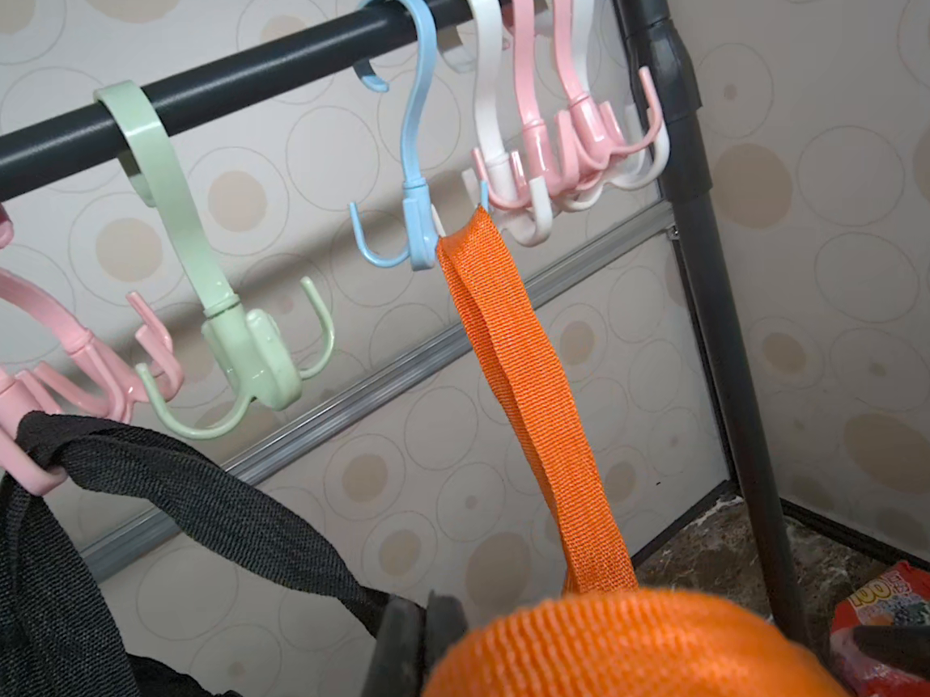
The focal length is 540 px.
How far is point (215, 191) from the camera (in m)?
0.554
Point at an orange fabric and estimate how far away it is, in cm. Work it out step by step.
Position in the image: (511, 343)
Edge pixels: (509, 417), (571, 392)
Size in the image = sqrt((571 - 509)^2 + (417 - 392)^2) = 67 px
Actual size ≈ 2.7 cm
Depth = focal length * actual size / size in the image = 540 * 2.7 / 67 = 21.8 cm
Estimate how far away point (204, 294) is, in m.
0.220
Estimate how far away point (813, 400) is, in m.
0.744
